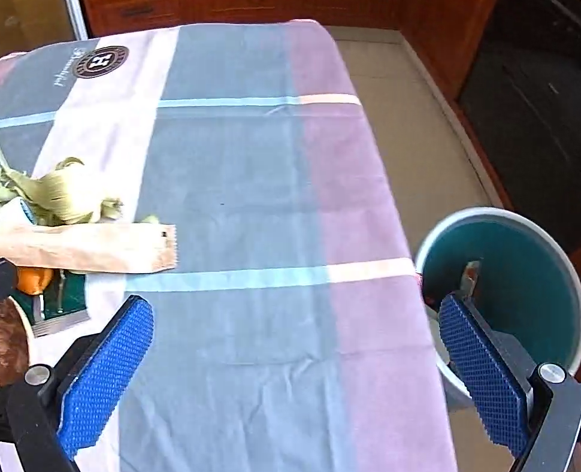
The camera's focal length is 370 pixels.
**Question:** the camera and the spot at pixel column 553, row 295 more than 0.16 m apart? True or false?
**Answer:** True

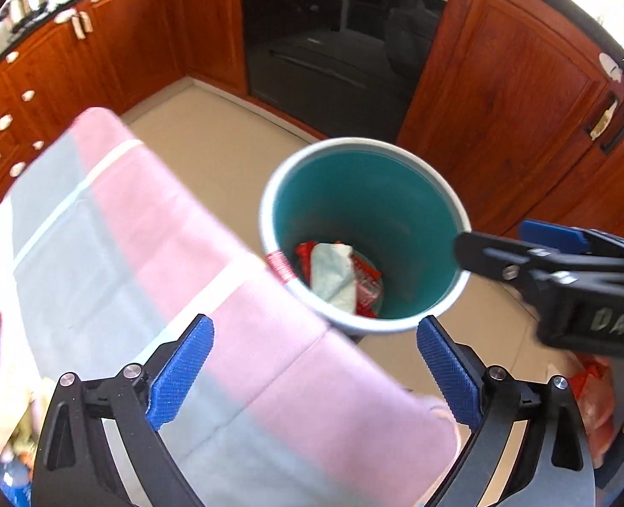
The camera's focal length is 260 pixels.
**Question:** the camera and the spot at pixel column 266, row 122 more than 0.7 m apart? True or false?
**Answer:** True

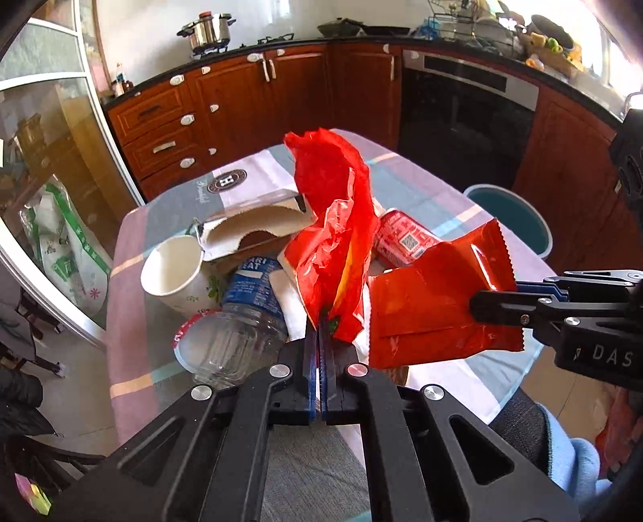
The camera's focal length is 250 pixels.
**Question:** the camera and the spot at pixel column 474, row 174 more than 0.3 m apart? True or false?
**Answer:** True

